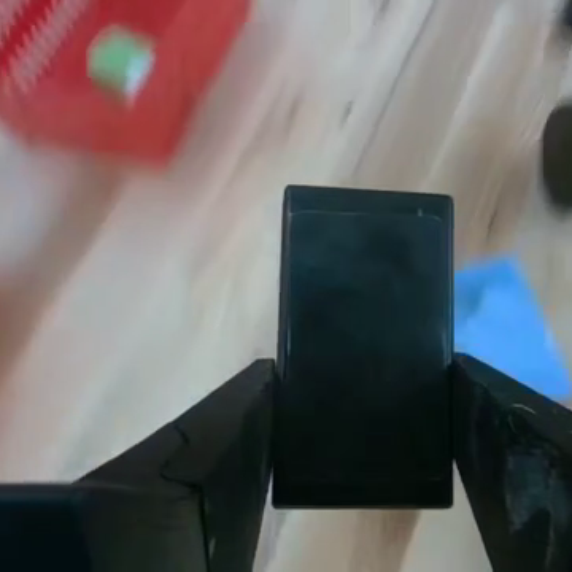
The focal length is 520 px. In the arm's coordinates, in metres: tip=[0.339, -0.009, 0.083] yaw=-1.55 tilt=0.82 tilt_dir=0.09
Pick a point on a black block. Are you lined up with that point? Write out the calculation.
Black block: pixel (366, 343)
Where the gripper would land if lowered straight down: (365, 380)
Gap right in the image ≈ 0.000 m
Gap up in the image ≈ 0.003 m
Image right, in the arm's axes = (cos(yaw), sin(yaw)) = (cos(-1.55), sin(-1.55)) = (0.021, -1.000)
Image up, in the arm's axes = (-sin(yaw), cos(yaw)) = (1.000, 0.021)
Move = gap right · image right + gap up · image up = 0.000 · (0.021, -1.000) + 0.003 · (1.000, 0.021) = (0.003, 0.000) m
Goal = tip + move = (0.339, -0.009) + (0.003, 0.000) = (0.342, -0.009) m
Length of the move = √(0.003² + 0.000²) = 0.003 m
Lined up (within 0.02 m)? 0.003 < 0.02, so yes
